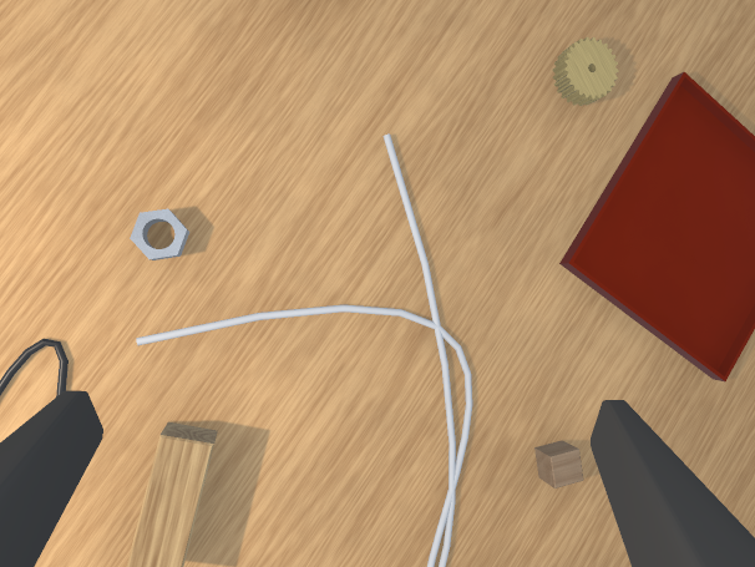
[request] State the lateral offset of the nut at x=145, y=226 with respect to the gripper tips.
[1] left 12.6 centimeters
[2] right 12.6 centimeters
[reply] [1] left 12.6 centimeters
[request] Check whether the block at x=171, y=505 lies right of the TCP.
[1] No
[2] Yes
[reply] [1] No
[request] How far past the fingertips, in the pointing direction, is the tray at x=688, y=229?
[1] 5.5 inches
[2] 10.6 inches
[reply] [2] 10.6 inches
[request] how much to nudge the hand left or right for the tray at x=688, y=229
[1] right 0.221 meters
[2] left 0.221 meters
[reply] [1] right 0.221 meters
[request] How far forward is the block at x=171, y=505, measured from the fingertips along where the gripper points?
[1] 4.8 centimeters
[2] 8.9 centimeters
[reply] [2] 8.9 centimeters
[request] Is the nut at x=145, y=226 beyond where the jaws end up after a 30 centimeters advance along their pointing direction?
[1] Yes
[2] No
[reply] [2] No
